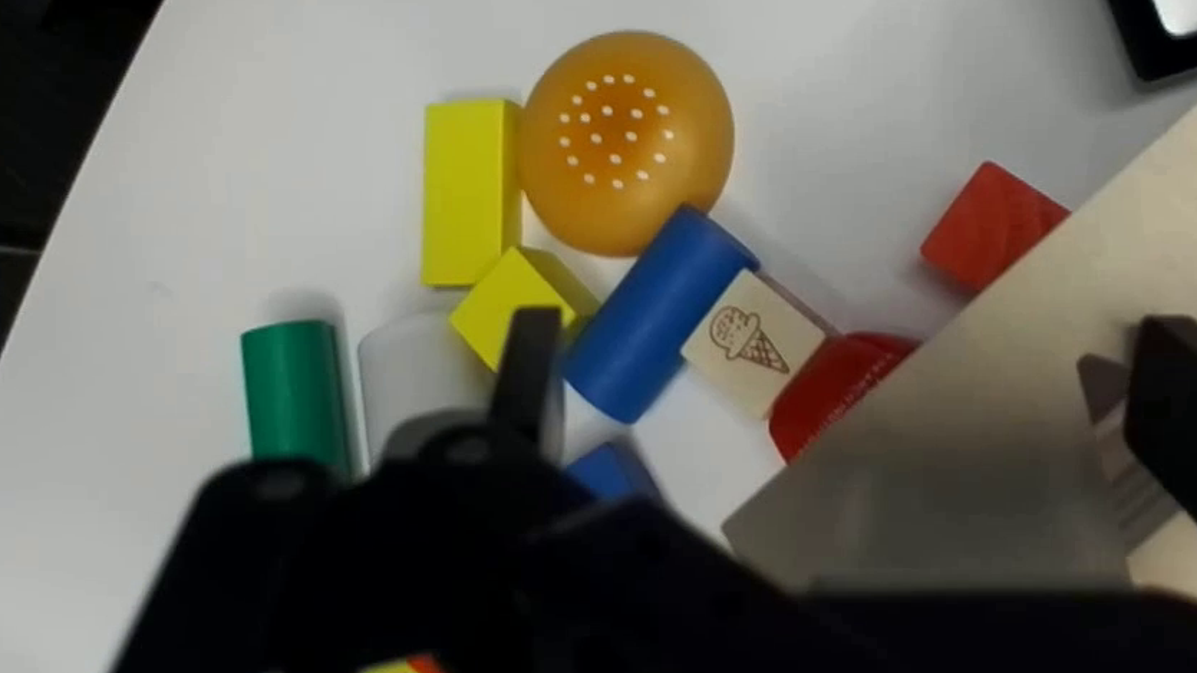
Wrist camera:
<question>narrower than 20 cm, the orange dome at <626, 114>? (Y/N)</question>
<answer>Y</answer>
